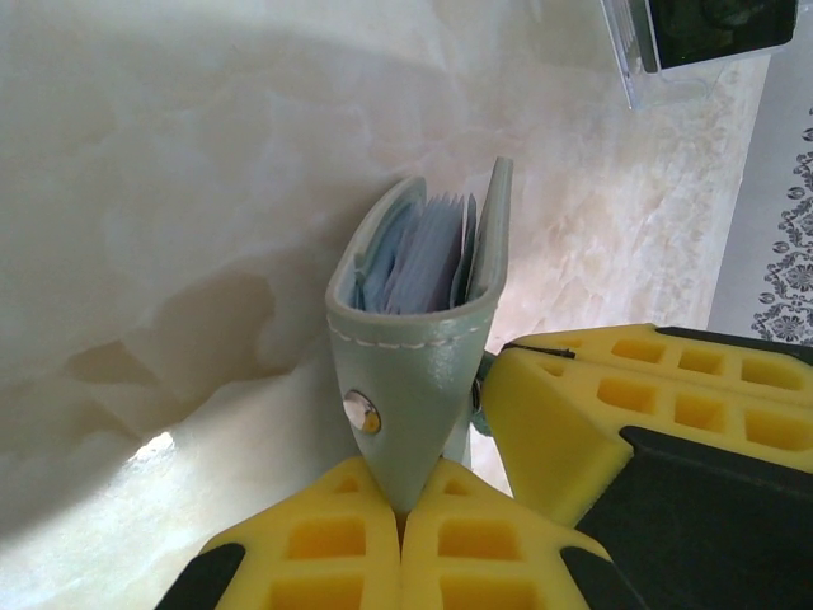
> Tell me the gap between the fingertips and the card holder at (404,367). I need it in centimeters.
4
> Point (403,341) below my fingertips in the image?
no
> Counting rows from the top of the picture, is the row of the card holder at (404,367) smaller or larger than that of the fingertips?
smaller
